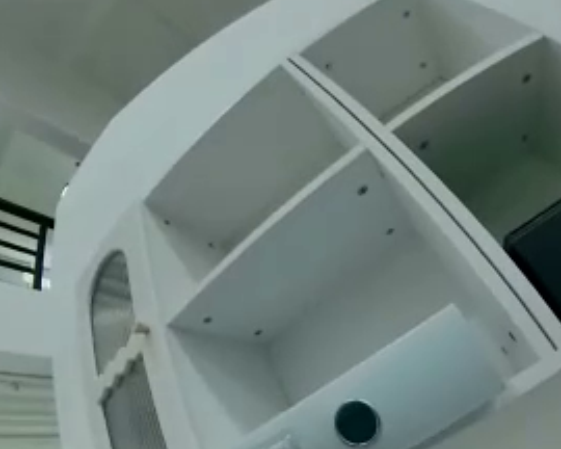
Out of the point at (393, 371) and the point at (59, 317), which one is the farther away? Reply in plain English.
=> The point at (59, 317) is the farther one.
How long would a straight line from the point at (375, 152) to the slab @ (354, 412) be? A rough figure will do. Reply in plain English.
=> Straight line: 31 centimetres.
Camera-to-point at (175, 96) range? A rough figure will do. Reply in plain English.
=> The point at (175, 96) sits about 166 centimetres away.
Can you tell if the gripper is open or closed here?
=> No, I can't make out any clear gripper fingers in this view, so its state can't be told.
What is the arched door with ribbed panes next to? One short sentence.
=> It's next to the open compartments of the white shelving unit.
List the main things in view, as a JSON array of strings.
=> ["white shelving unit with open compartments", "pale panel with a dark round disc", "arched door with ribbed panes", "black railing", "dark flat object at the right edge", "ceiling"]
